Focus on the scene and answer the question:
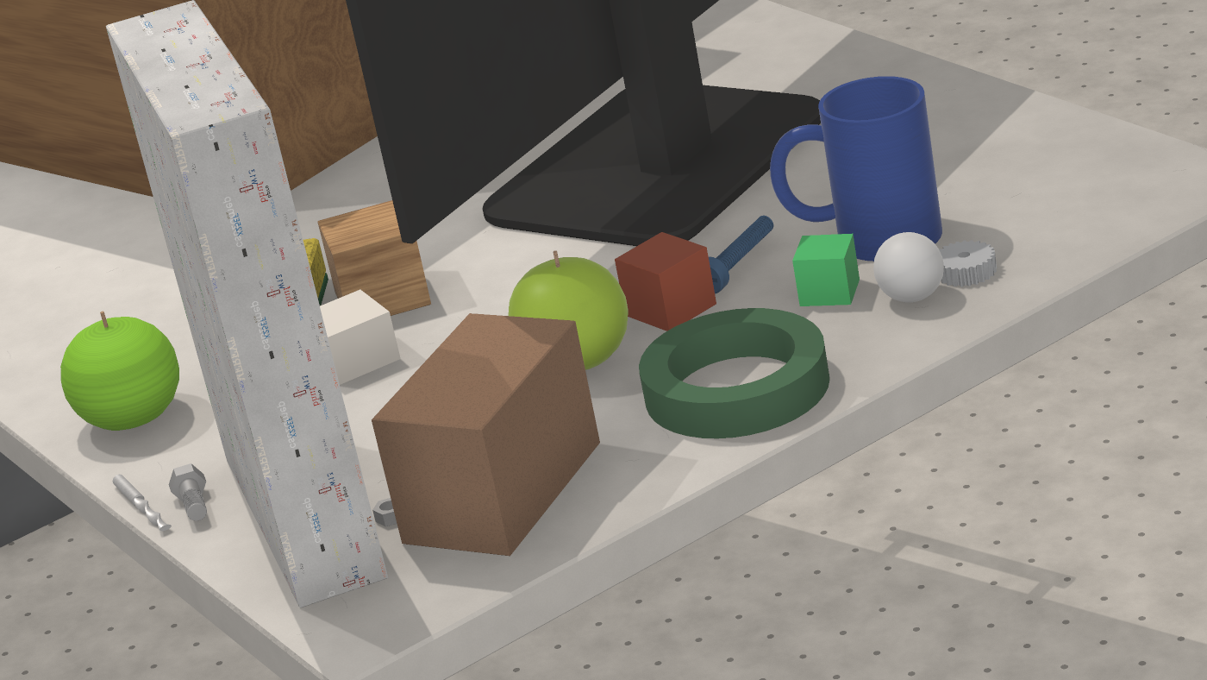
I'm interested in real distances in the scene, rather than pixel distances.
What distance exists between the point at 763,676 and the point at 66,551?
0.892 m

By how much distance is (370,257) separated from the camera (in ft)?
5.929

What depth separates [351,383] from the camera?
5.769ft

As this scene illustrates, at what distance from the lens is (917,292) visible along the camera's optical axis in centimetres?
170.4

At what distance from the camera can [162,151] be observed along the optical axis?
1474 mm

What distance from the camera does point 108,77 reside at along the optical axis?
2.027 m

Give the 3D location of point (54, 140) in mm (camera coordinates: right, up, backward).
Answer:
(-412, 150, -2111)

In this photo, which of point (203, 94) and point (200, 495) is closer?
point (203, 94)

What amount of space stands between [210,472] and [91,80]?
0.463 m

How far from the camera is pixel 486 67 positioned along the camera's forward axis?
5.807ft

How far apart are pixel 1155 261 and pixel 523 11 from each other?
0.428 metres

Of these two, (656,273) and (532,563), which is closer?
(532,563)

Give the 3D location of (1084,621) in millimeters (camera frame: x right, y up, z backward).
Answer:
(469, -275, -2742)

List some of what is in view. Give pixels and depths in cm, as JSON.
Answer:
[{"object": "bolt", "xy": [190, 490], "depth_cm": 164.6}, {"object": "monitor", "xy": [532, 78], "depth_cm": 181.3}]

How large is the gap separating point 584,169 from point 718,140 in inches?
3.78

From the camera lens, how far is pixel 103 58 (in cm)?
202.0

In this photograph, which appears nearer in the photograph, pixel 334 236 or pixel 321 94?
pixel 334 236

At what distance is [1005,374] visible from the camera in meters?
3.181
